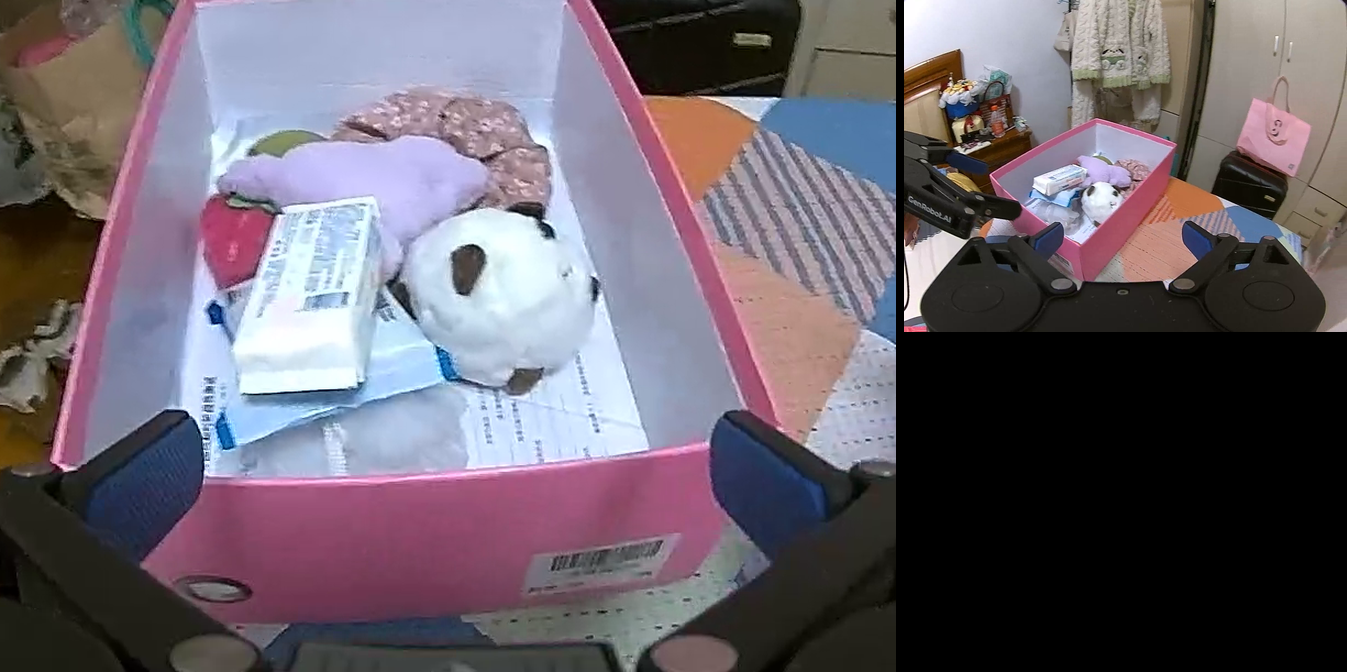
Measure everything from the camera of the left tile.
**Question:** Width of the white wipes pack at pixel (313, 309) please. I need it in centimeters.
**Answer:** ~4.5cm

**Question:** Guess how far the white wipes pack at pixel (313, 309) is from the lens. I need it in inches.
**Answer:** ~10.4in

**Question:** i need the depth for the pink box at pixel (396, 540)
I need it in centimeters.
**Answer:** ~22.1cm

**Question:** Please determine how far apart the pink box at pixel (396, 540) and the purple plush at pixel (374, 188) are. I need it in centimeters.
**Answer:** ~16.2cm

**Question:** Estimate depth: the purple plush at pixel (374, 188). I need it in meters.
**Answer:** ~0.343m

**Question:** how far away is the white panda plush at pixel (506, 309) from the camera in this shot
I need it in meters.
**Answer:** ~0.308m

